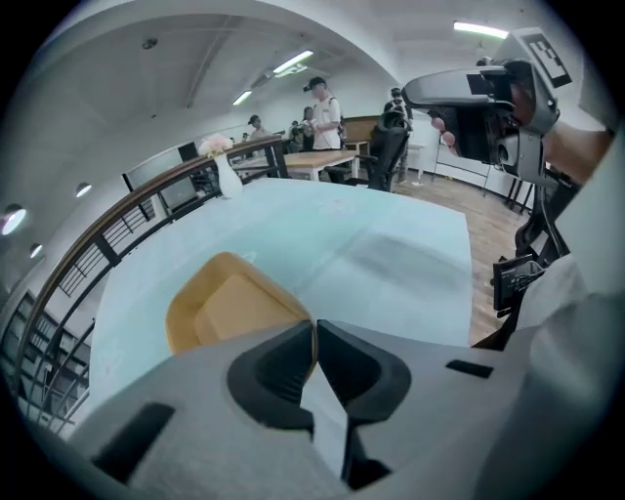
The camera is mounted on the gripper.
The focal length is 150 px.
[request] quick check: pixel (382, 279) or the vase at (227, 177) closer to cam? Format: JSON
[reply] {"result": "pixel (382, 279)"}
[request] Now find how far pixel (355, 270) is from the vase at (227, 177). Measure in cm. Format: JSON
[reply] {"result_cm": 67.6}
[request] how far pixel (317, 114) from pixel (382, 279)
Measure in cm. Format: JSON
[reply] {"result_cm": 200.7}
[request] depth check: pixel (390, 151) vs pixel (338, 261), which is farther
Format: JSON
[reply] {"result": "pixel (390, 151)"}
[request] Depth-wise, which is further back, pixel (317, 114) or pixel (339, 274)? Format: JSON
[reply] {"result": "pixel (317, 114)"}
